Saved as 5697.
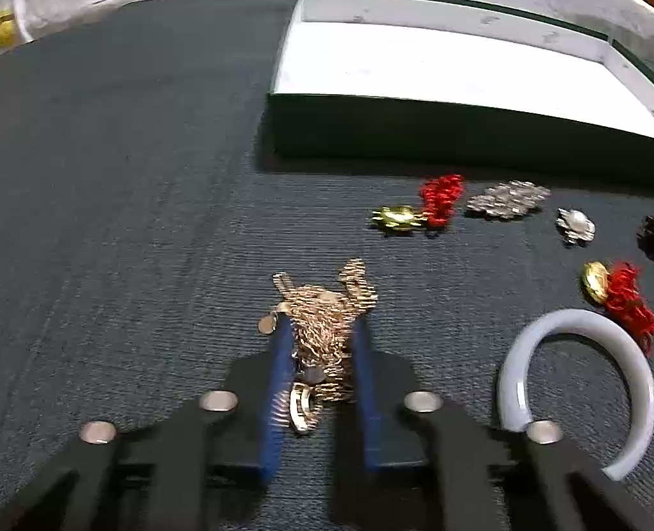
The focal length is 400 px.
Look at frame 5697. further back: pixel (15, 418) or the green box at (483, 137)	The green box at (483, 137).
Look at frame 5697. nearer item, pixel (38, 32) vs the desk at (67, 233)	The desk at (67, 233).
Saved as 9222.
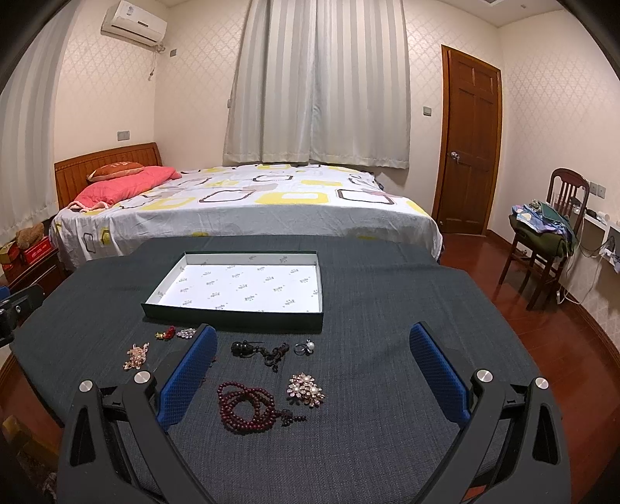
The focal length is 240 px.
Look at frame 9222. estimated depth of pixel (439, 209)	215.9 cm.
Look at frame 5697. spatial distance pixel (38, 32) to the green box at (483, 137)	79.2 cm.
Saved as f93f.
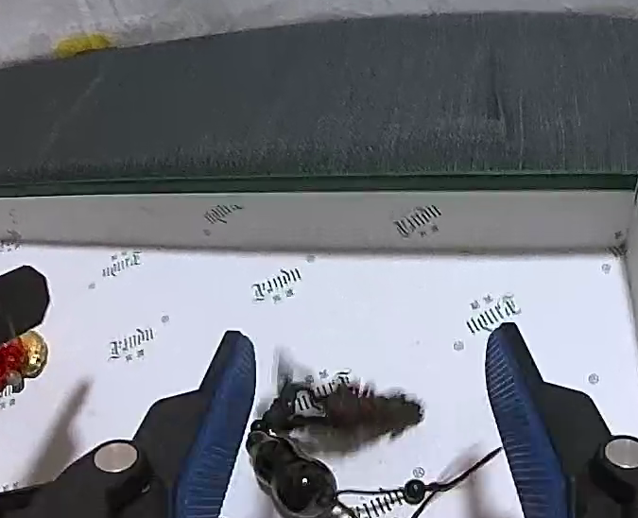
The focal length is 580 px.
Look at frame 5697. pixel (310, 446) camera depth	11.0 cm.
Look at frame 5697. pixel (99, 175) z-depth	17.8 cm.
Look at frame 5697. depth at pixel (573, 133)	16.4 cm.
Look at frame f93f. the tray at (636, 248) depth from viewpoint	17.0 cm.
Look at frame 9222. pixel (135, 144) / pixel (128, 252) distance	162.4 cm.
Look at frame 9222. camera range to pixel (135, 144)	159.7 cm.
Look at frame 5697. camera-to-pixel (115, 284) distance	14.0 cm.
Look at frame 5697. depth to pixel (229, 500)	9.8 cm.
